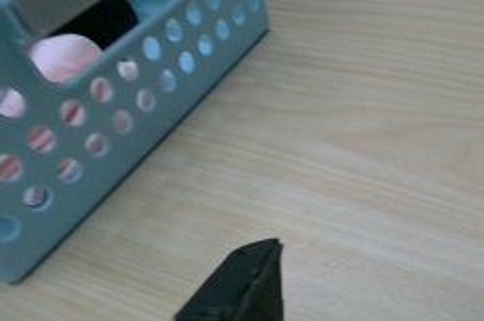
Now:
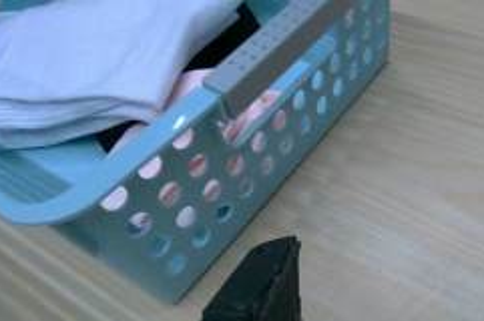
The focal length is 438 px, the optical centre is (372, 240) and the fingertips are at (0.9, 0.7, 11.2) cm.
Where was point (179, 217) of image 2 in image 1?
out of view
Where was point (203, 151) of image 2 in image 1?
[13, 84]
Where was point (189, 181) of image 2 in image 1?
[0, 121]
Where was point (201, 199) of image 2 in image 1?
[26, 148]
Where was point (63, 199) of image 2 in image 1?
out of view
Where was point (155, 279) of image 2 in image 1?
out of view
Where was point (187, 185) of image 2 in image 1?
out of view
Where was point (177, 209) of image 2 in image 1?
out of view
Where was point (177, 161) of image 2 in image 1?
out of view
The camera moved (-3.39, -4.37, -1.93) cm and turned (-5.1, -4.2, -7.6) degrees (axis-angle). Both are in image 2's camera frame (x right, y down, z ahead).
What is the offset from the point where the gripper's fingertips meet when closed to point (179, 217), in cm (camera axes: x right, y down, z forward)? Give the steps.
Match in image 1: out of view, so can't triangulate
Depth by eye ≈ 17.3 cm
Right of the camera = (x - centre x) * depth / focal length = (179 - 372) * 17.3 / 438 = -7.6 cm
Down from the camera = (y - centre y) * depth / focal length = (217 - 240) * 17.3 / 438 = -0.9 cm
Offset = (right, down, depth) - fingertips = (-7.6, -0.9, 17.3) - (0.9, 0.7, 11.2) = (-8.5, -1.6, 6.1) cm
Between the fingers? no
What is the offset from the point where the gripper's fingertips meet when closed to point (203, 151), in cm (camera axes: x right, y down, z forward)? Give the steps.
Match in image 1: (13, 84)
Lens distortion: small
With the camera's turn undone = (13, 84) rotated by (5.1, 4.2, 7.6) degrees = (76, 4)
Parallax in y = 4 - 151 = -147 px
Pixels from centre = 4 - 240 = -236 px
Depth = (focal length * move down - pixels from centre * move ahead) / parallax = (438 * (-4.37) - (-236) * (-1.93)) / (-147) = (-1914.06 - 455.48) / (-147) = -2369.54 / (-147) = 16.1 cm
Right of the camera = (x - centre x) * depth / focal length = (203 - 372) * 16.1 / 438 = -6.2 cm
Down from the camera = (y - centre y) * depth / focal length = (151 - 240) * 16.1 / 438 = -3.3 cm
Offset = (right, down, depth) - fingertips = (-6.2, -3.3, 16.1) - (0.9, 0.7, 11.2) = (-7.1, -4.0, 4.9) cm
Between the fingers? no
